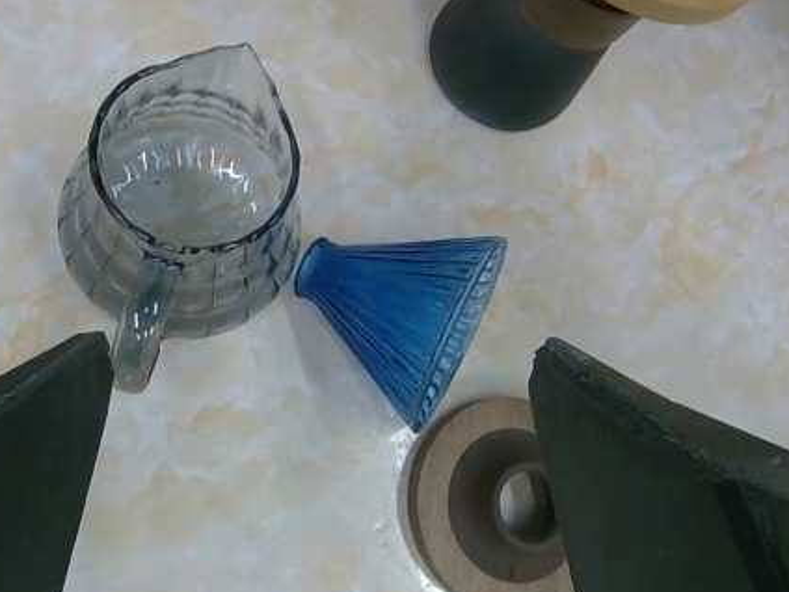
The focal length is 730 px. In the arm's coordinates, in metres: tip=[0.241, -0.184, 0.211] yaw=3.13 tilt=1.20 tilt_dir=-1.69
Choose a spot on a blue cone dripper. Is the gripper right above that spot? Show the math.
Blue cone dripper: pixel (406, 304)
Where the gripper would land: (210, 437)
Error right in the picture ≈ 0.072 m
Error up in the picture ≈ 0.051 m
Picture right, in the arm's axes = (cos(yaw), sin(yaw)) = (cos(3.13), sin(3.13)) = (-1.000, 0.012)
Picture up, in the arm's axes = (-sin(yaw), cos(yaw)) = (-0.012, -1.000)
Move = error right * picture right + error up * picture up = 0.072 * (-1.000, 0.012) + 0.051 * (-0.012, -1.000) = (-0.073, -0.050) m
New position = tip + move = (0.241, -0.184) + (-0.073, -0.050) = (0.168, -0.234) m
Distance to move = sqrt((-0.073)^2 + (-0.050)^2) = 0.088 m
Lined up (within 0.02 m)? 0.088 >= 0.02, so no
